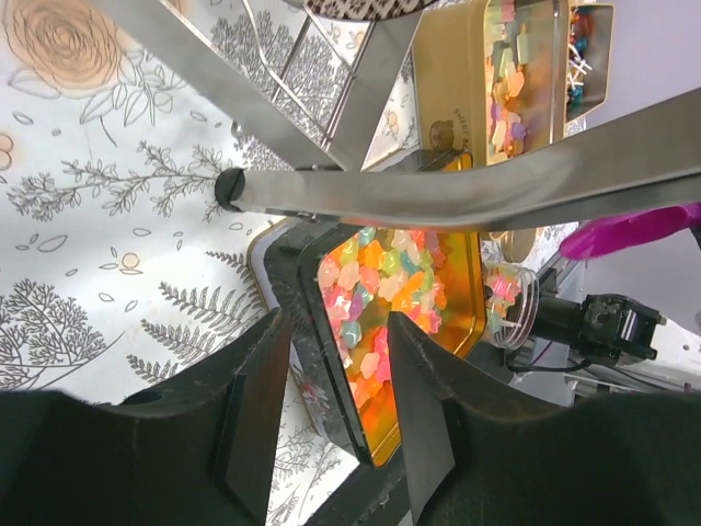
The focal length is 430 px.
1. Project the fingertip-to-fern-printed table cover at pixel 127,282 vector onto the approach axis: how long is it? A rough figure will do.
4 centimetres
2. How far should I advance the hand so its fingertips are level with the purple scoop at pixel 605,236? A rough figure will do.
17 centimetres
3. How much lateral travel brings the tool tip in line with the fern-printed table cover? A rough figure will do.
left: 10 centimetres
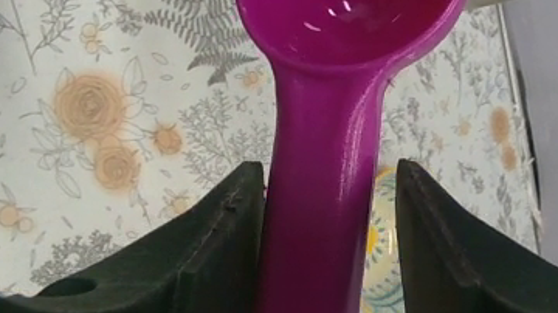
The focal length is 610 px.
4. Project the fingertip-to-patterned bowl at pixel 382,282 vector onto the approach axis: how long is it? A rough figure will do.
13 centimetres
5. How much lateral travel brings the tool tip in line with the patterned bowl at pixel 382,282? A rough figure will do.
right: 4 centimetres
